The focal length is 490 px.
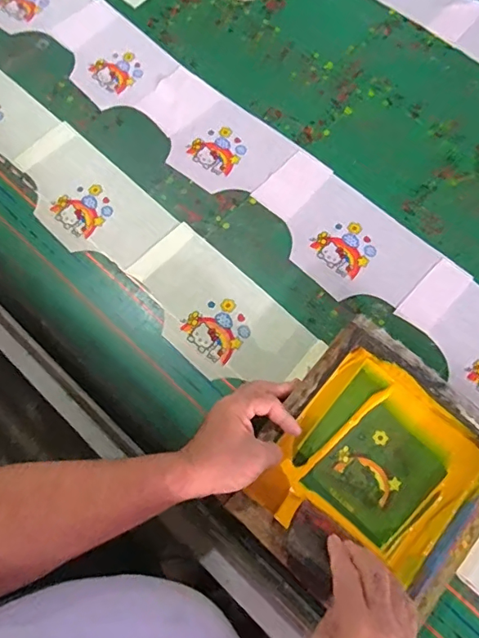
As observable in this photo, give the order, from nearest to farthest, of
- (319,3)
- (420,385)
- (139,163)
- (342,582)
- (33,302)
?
(342,582)
(420,385)
(33,302)
(139,163)
(319,3)

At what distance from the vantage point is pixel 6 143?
0.734 metres

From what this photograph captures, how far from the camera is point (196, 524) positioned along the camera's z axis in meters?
0.565

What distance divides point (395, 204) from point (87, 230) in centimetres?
44.2

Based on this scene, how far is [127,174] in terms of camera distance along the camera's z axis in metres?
0.718

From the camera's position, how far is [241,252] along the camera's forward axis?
0.685 meters

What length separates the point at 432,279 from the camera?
670 millimetres

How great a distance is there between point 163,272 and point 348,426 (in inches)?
12.35

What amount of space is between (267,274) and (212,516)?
31.7 cm

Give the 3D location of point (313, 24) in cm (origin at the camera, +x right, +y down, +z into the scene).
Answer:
(12.3, -49.4, 82.0)

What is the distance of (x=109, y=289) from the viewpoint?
2.140 ft

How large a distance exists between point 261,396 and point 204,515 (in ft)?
0.517

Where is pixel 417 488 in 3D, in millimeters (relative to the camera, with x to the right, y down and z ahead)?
(204, 196, 576)

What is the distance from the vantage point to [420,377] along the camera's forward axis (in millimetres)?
593

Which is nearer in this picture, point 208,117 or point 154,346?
point 154,346

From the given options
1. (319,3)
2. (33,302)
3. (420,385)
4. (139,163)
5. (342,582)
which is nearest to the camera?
(342,582)

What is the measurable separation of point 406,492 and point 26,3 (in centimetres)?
96.5

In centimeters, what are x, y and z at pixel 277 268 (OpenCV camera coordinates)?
(5.2, -7.1, 67.9)

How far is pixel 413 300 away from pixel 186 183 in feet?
1.178

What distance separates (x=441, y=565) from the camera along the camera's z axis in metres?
0.520

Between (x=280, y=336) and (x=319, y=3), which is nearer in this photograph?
(x=280, y=336)

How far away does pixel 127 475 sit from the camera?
460mm

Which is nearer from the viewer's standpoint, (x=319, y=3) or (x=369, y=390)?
(x=369, y=390)
